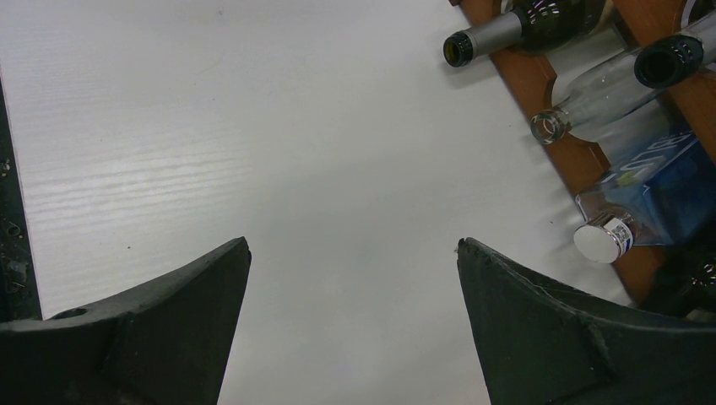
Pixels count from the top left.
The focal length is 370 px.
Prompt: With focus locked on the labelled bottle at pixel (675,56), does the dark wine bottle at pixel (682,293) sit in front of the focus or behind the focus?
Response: behind the focus

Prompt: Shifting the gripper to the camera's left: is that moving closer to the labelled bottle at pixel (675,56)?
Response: no

